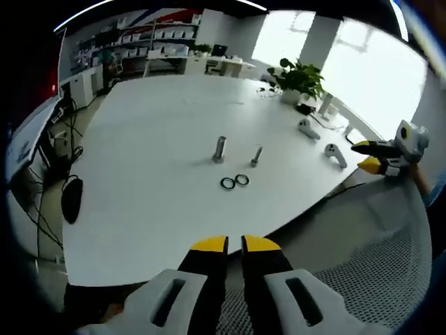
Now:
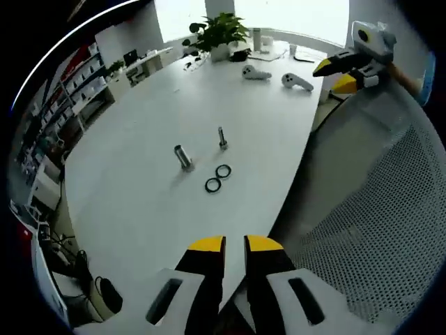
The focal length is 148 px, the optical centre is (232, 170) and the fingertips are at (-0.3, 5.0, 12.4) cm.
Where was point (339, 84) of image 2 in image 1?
[365, 162]
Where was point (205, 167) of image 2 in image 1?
[229, 168]
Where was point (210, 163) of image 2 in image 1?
[235, 168]
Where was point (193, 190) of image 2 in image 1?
[210, 177]
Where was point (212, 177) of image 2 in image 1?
[231, 178]
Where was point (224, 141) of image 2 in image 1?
[256, 160]
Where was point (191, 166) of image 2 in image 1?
[221, 160]
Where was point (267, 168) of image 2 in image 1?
[276, 200]
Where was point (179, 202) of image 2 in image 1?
[193, 177]
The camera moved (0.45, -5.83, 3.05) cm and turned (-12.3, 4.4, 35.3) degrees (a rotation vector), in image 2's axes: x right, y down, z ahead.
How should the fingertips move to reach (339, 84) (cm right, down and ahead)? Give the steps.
Same point in image 1: (365, 162)
Lens distortion: too large to triangulate
Depth ≈ 15.1 cm
Right of the camera ≈ 16.1 cm
Down from the camera ≈ -12.9 cm
From the fingertips = (right, down, depth) − fingertips = (16.1, -12.9, 15.1) − (-0.3, 5.0, 12.4) = (16.4, -17.9, 2.7) cm
Between the fingers? no
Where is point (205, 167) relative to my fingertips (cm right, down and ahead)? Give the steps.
Same point in image 1: (229, 168)
Lens distortion: small
With the camera's turn undone = (229, 168) rotated by (12.3, -4.4, -35.3) degrees = (208, 143)
Shift in y = 143 − 167 = -24 px
Pixels from centre = 143 − 170 = -27 px
Depth = (focal length × move down − pixels from centre × move ahead) / shift = (148 × (-5.83) − (-27) × 3.05) / (-24) = (-862.84 − (-82.35)) / (-24) = -780.49 / (-24) = 32.5 cm
Right of the camera ≈ -6.0 cm
Down from the camera ≈ -0.5 cm
From the fingertips = (right, down, depth) − fingertips = (-6.0, -0.5, 32.5) − (-0.3, 5.0, 12.4) = (-5.7, -5.5, 20.1) cm
Between the fingers? no
